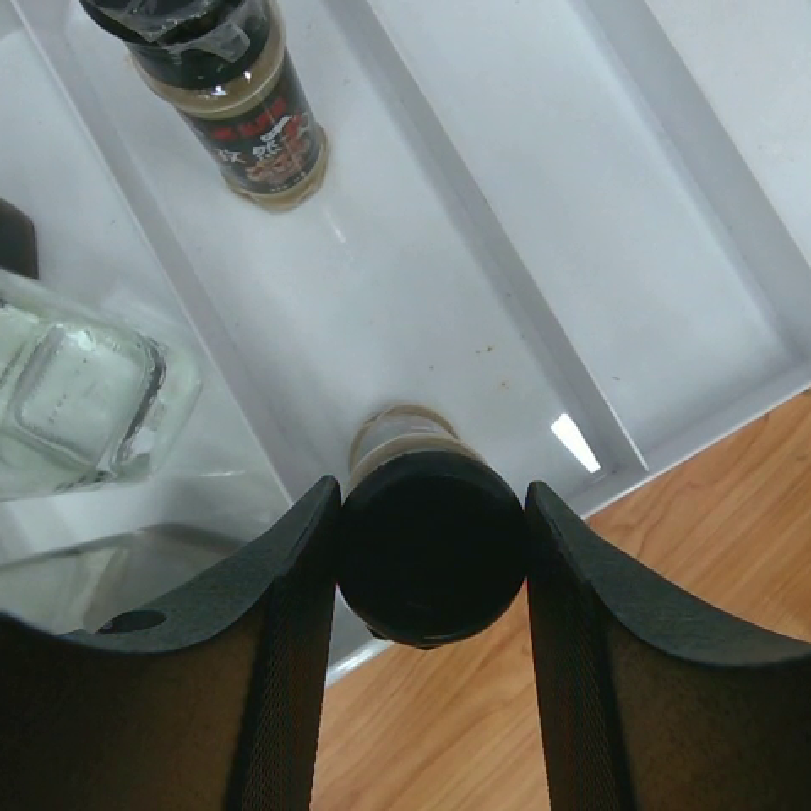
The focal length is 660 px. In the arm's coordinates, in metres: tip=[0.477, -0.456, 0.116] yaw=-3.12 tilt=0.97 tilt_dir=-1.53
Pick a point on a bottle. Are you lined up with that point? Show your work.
Bottle: at (212, 58)
Where the gripper would land if it went straight down: (433, 501)
Gap right in the image ≈ -0.052 m
Gap up in the image ≈ 0.102 m
Image right, in the arm's axes = (cos(yaw), sin(yaw)) = (cos(-3.12), sin(-3.12)) = (-1.000, -0.022)
Image up, in the arm's axes = (-sin(yaw), cos(yaw)) = (0.022, -1.000)
Move = gap right × image right + gap up × image up = -0.052 × (-1.000, -0.022) + 0.102 × (0.022, -1.000) = (0.054, -0.101) m
Target = tip + move = (0.477, -0.456) + (0.054, -0.101) = (0.531, -0.557) m
Distance to move = √(0.054² + (-0.101)²) = 0.115 m
Lined up (within 0.02 m)? 0.115 ≥ 0.02, so no
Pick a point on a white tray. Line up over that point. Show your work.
White tray: at (632, 218)
Where the gripper would land if it went straight down: (433, 501)
Gap right in the image ≈ 0.070 m
Gap up in the image ≈ 0.102 m
Image right, in the arm's axes = (cos(yaw), sin(yaw)) = (cos(-3.12), sin(-3.12)) = (-1.000, -0.022)
Image up, in the arm's axes = (-sin(yaw), cos(yaw)) = (0.022, -1.000)
Move = gap right × image right + gap up × image up = 0.070 × (-1.000, -0.022) + 0.102 × (0.022, -1.000) = (-0.068, -0.104) m
Target = tip + move = (0.477, -0.456) + (-0.068, -0.104) = (0.409, -0.560) m
Distance to move = √((-0.068)² + (-0.104)²) = 0.124 m
Lined up before moving (within 0.02 m)? 0.124 ≥ 0.02, so no
